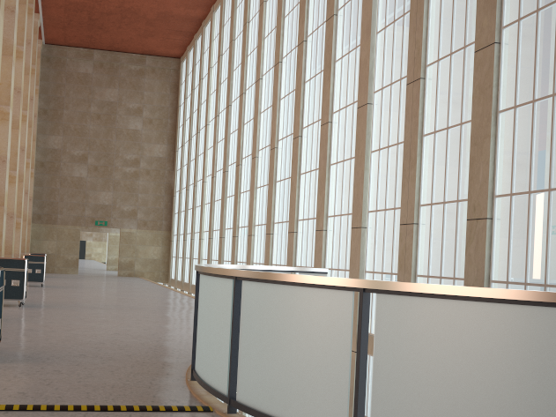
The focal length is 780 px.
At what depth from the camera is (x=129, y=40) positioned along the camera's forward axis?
188ft

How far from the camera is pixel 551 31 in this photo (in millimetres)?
14305

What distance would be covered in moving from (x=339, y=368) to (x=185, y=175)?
161 ft

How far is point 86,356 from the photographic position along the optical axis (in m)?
13.8

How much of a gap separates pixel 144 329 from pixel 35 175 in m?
42.2

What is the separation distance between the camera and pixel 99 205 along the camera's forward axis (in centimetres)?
5955

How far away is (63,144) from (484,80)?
4763 centimetres

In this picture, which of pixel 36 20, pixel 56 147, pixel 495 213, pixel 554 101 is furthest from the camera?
pixel 56 147

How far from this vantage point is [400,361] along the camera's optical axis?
23.2 feet

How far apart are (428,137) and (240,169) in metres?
20.1

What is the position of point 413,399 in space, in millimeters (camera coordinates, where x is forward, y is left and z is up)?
(6942, -1209, -1706)

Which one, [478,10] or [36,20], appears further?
[36,20]

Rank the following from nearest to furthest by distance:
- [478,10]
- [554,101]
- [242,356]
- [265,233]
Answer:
[242,356]
[554,101]
[478,10]
[265,233]

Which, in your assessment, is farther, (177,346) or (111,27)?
(111,27)

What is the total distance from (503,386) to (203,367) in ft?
16.7

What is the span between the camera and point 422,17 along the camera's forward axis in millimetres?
19184

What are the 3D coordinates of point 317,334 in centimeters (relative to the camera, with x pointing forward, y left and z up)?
(788, -40, -128)

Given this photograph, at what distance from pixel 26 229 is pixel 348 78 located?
110 ft

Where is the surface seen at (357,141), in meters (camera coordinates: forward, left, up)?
(22.85, -2.29, 1.93)

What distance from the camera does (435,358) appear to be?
6.84 m

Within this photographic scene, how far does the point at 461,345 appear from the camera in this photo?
670 cm

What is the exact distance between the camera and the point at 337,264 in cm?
2420

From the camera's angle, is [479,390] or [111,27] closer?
[479,390]
